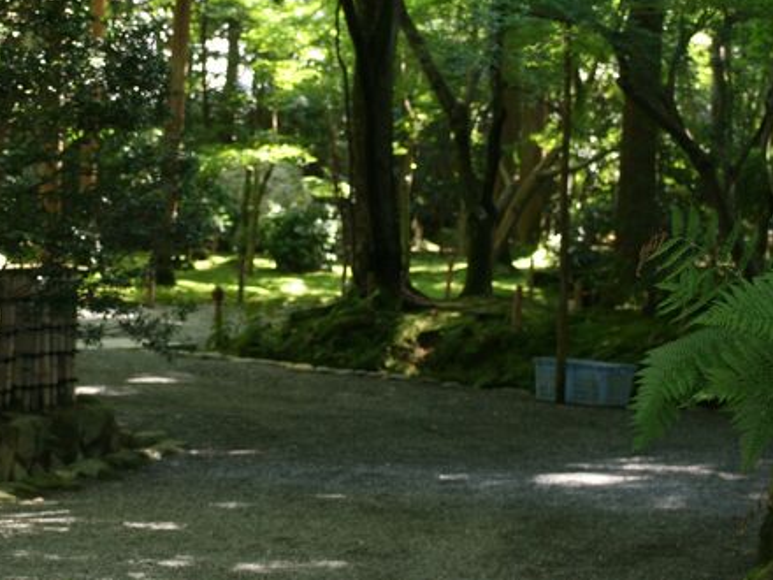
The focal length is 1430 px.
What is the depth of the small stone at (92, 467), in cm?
1196.9
